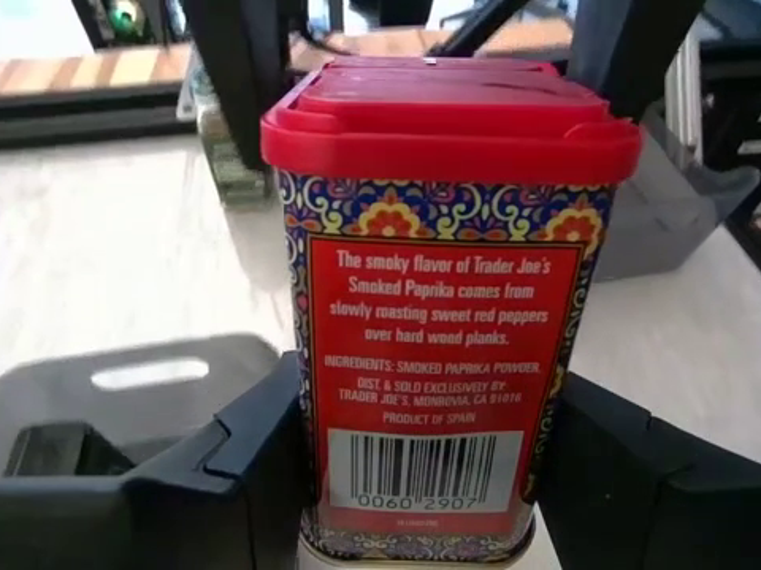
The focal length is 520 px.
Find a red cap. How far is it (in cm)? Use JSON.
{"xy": [439, 119], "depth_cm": 5.7}
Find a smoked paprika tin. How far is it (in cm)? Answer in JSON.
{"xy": [452, 160], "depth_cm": 5.6}
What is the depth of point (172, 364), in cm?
25.5
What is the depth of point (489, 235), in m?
0.061
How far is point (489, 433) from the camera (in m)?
0.075
